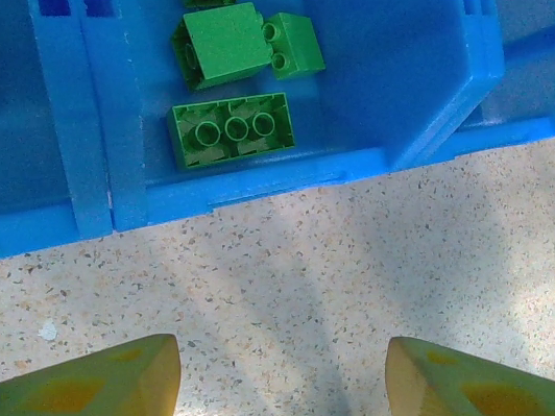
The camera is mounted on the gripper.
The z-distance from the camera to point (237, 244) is 241 millimetres.
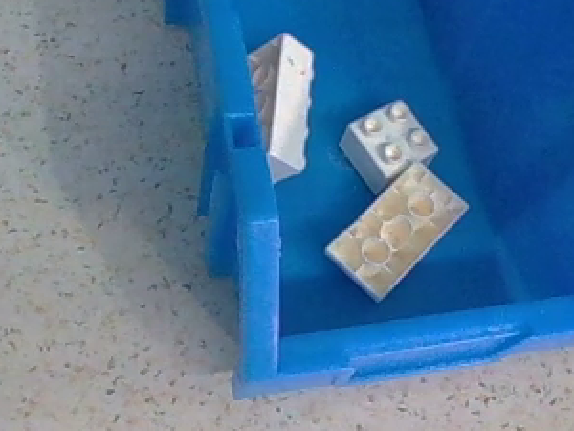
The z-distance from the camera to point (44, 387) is 297 millimetres.
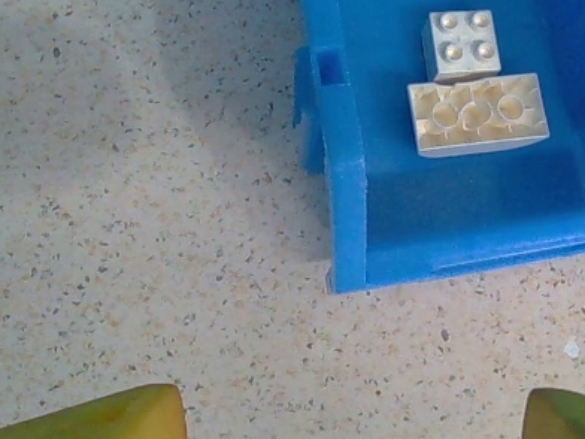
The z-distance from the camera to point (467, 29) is 274 millimetres.
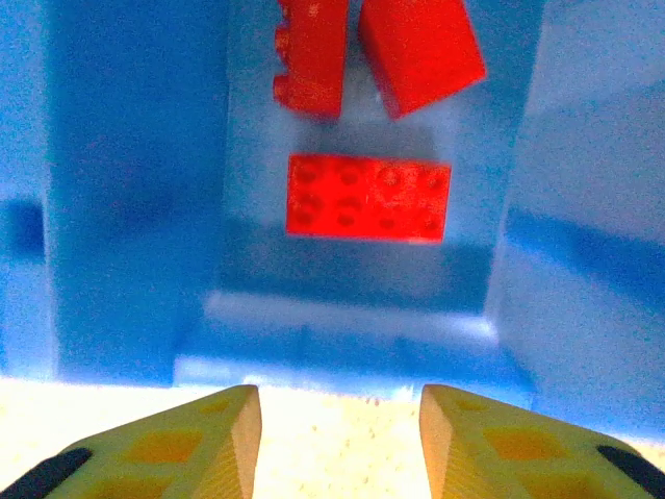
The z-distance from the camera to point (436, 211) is 162 millimetres.
